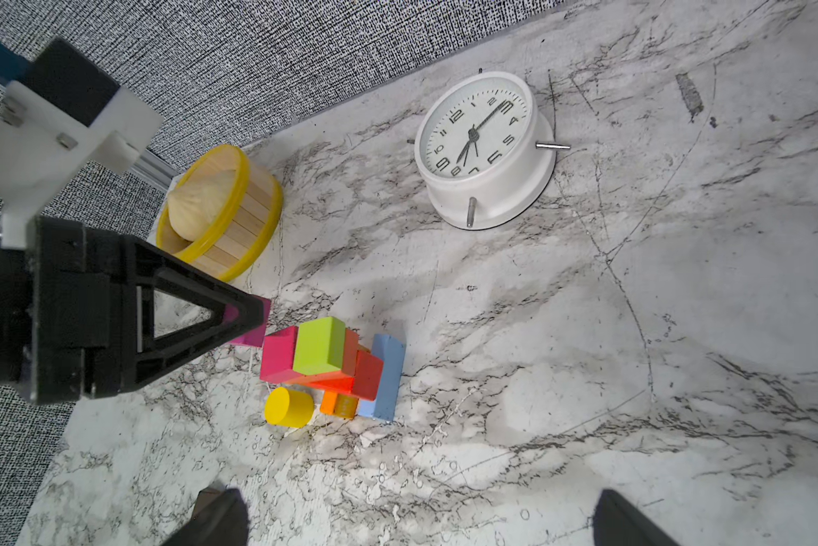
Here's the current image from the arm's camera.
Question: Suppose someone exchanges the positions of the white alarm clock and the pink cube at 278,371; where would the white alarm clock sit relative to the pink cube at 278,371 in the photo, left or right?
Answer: Left.

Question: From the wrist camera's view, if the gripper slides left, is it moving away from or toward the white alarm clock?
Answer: Away from.

